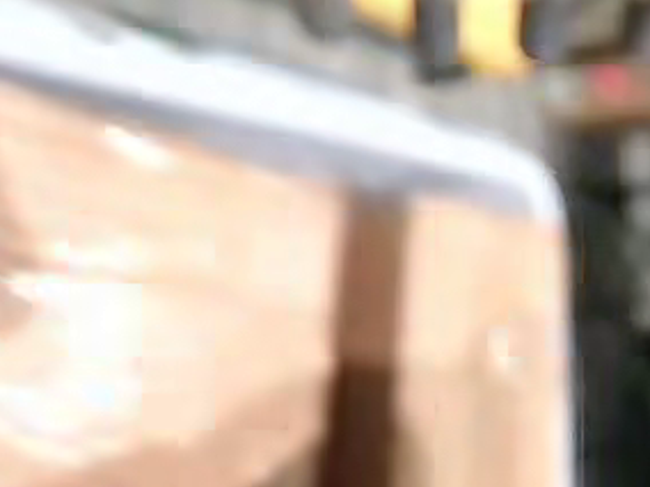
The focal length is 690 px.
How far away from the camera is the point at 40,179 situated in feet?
0.578

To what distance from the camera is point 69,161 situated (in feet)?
0.592

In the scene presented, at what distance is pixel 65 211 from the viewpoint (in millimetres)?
180

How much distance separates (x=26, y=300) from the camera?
174 mm

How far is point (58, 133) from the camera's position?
0.179m

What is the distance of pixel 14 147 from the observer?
17.3cm
